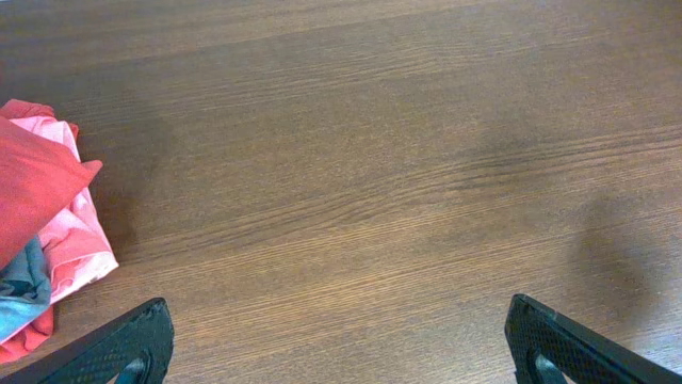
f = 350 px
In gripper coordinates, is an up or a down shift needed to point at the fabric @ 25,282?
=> Down.
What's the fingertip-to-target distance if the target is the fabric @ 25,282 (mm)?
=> 294 mm.
